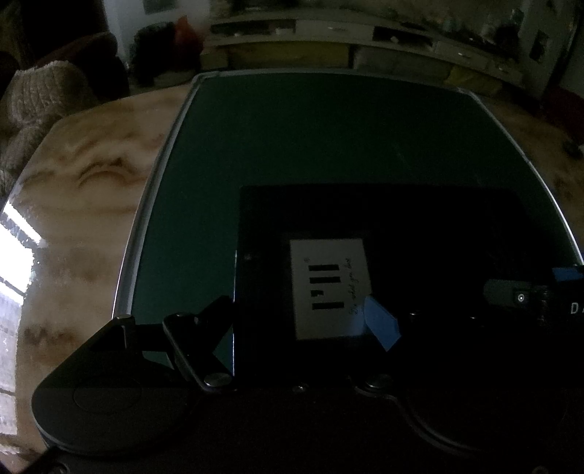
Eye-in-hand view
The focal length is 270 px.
Find the distance between the spot at column 149, row 314 and the camera. 7.4 in.
how far is the spot at column 373, row 151 from the spot at column 364, row 142 in real life 0.7 in.
Work out how far the spot at column 364, row 142 is from the camera's viewpoint. 12.1 in.
What is the depth value of the spot at column 373, row 151? 11.8 in.
Work out how far the spot at column 184, row 38 is from the camera's viewpoint. 46.6 in.
Report the depth value at the spot at column 133, row 76. 48.6 in.
